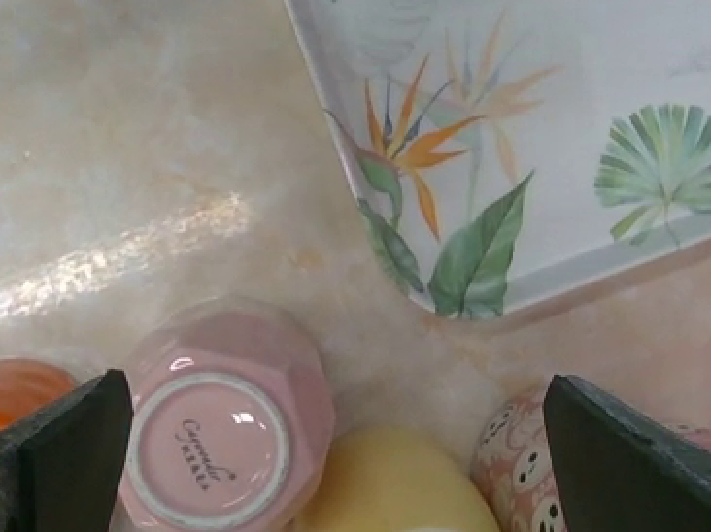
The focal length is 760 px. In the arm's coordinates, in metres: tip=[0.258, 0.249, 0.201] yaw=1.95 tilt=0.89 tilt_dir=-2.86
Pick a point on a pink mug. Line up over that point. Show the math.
Pink mug: pixel (234, 414)
Going straight down, the gripper lands at: (303, 355)
Error right in the picture ≈ -0.022 m
Error up in the picture ≈ -0.016 m
Picture right, in the arm's axes = (cos(yaw), sin(yaw)) = (cos(1.95), sin(1.95)) = (-0.370, 0.929)
Picture up, in the arm's axes = (-sin(yaw), cos(yaw)) = (-0.929, -0.370)
Move = error right × picture right + error up × picture up = -0.022 × (-0.370, 0.929) + (-0.016) × (-0.929, -0.370) = (0.023, -0.015) m
Goal = tip + move = (0.258, 0.249) + (0.023, -0.015) = (0.281, 0.234) m
Distance to move = √(0.023² + (-0.015)²) = 0.027 m
Lined up before the move (within 0.02 m)? 0.027 ≥ 0.02, so no
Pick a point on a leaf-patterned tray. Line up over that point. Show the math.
Leaf-patterned tray: pixel (601, 41)
Going straight down, the gripper lands at: (303, 355)
Error right in the picture ≈ 0.138 m
Error up in the picture ≈ 0.135 m
Picture right, in the arm's axes = (cos(yaw), sin(yaw)) = (cos(1.95), sin(1.95)) = (-0.370, 0.929)
Picture up, in the arm's axes = (-sin(yaw), cos(yaw)) = (-0.929, -0.370)
Move = error right × picture right + error up × picture up = 0.138 × (-0.370, 0.929) + 0.135 × (-0.929, -0.370) = (-0.176, 0.078) m
Goal = tip + move = (0.258, 0.249) + (-0.176, 0.078) = (0.082, 0.327) m
Distance to move = √((-0.176)² + 0.078²) = 0.193 m
Lined up before the move (within 0.02 m)? 0.193 ≥ 0.02, so no
